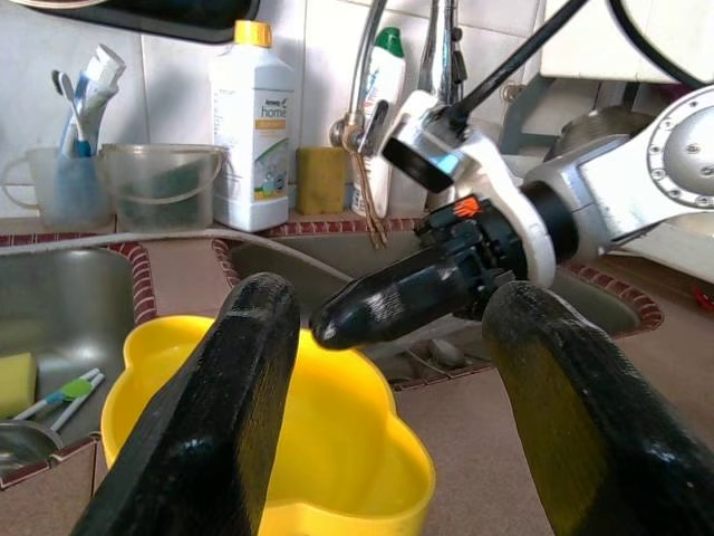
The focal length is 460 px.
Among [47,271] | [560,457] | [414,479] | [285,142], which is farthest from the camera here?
[285,142]

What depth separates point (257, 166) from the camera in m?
0.512

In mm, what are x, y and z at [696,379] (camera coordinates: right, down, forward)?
(259, 88, 340)

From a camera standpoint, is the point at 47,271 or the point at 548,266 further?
the point at 47,271

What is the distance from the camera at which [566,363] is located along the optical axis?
7.1 cm

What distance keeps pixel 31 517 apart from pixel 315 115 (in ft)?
1.776

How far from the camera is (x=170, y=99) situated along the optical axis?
538 mm

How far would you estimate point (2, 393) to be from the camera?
0.428m

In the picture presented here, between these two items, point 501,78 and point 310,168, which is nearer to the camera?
point 501,78

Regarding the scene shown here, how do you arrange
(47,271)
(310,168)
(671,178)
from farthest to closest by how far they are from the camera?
(310,168) → (47,271) → (671,178)

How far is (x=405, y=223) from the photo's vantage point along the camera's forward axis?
65.9cm

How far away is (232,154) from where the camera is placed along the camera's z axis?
51.2 cm

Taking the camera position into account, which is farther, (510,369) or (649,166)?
(649,166)

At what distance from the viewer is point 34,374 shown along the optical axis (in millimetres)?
464

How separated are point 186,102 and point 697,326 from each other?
0.608 meters

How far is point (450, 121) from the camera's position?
228 millimetres

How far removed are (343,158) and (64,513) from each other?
20.34 inches

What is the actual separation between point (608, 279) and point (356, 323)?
44.9 cm

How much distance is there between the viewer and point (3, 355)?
1.554 feet

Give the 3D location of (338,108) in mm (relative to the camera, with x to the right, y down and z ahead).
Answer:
(-28, -218, 634)

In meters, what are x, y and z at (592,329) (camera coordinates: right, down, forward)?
(0.041, 0.011, 0.078)

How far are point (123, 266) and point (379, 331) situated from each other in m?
0.356

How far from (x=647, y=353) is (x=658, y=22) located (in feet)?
1.160
